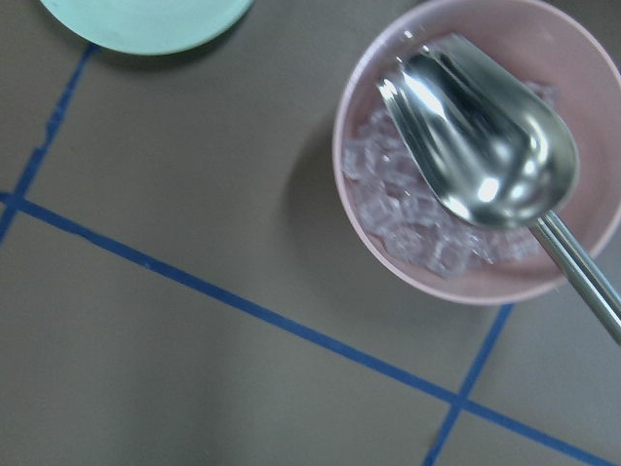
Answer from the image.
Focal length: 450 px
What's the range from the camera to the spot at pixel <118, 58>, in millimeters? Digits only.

340

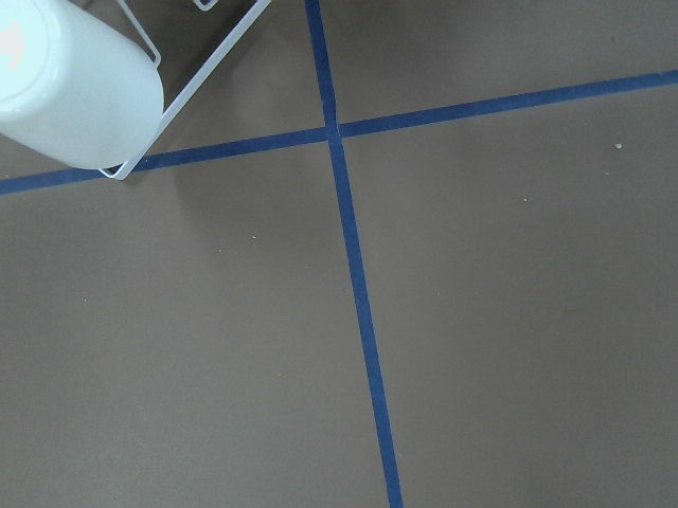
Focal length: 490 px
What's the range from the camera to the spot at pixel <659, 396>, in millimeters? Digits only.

358

